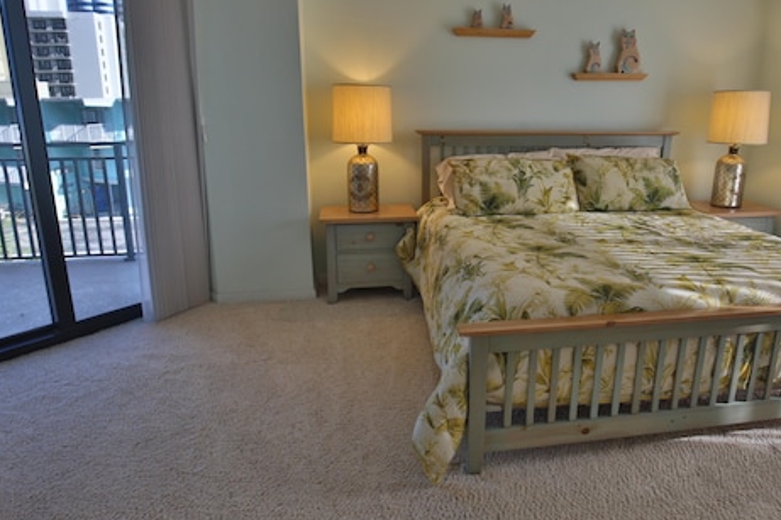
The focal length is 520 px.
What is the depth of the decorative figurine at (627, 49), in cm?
381.6
